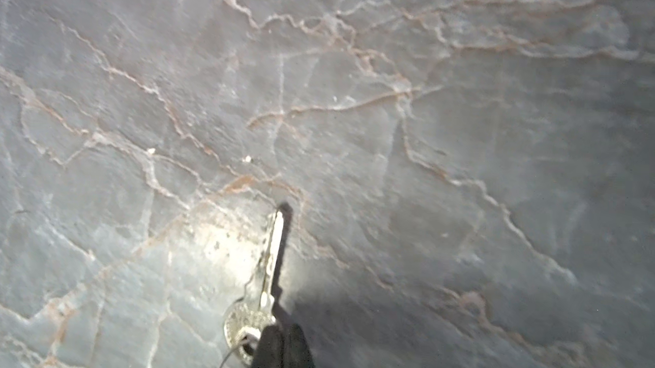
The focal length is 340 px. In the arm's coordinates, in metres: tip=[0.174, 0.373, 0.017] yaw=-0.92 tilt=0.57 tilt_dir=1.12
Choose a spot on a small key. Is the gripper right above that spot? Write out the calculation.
Small key: at (270, 263)
Going straight down, the gripper lands at: (283, 332)
Gap right in the picture ≈ -0.003 m
Gap up in the picture ≈ 0.019 m
Picture right, in the arm's axes = (cos(yaw), sin(yaw)) = (cos(-0.92), sin(-0.92)) = (0.606, -0.796)
Picture up, in the arm's axes = (-sin(yaw), cos(yaw)) = (0.796, 0.606)
Move = gap right × picture right + gap up × picture up = -0.003 × (0.606, -0.796) + 0.019 × (0.796, 0.606) = (0.013, 0.014) m
Goal = tip + move = (0.174, 0.373) + (0.013, 0.014) = (0.187, 0.387) m
Length of the move = √(0.013² + 0.014²) = 0.019 m
Lined up (within 0.02 m)? 0.019 < 0.02, so yes
